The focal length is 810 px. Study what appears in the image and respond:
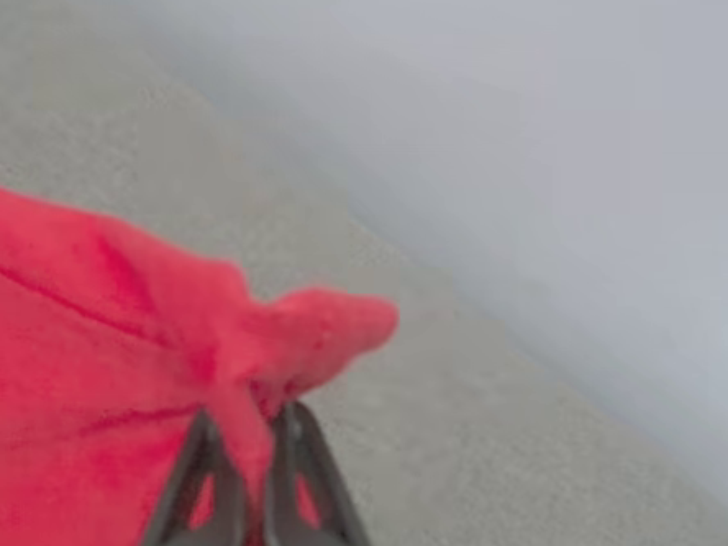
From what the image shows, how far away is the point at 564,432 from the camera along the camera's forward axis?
0.413 m

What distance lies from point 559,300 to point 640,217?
81mm

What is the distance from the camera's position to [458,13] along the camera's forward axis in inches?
18.09

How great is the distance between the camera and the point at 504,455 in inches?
15.22

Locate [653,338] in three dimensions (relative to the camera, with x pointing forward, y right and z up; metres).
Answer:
(0.543, 0.182, -0.044)

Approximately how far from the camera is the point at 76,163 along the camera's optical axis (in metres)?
0.372

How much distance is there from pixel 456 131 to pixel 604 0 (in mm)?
108

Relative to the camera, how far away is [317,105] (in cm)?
52.8

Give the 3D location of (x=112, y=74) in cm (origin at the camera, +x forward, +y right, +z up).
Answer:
(41.6, -12.9, 10.2)

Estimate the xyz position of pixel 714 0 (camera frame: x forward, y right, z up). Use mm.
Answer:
(412, 158, 123)

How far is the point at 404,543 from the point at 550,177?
0.252 metres

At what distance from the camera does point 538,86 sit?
0.468m

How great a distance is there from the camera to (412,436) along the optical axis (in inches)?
14.45

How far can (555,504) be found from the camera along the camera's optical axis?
383mm

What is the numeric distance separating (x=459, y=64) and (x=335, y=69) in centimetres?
7.7

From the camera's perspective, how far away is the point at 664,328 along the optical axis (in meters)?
0.535

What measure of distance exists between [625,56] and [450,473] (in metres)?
0.229

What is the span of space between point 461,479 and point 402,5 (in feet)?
0.852
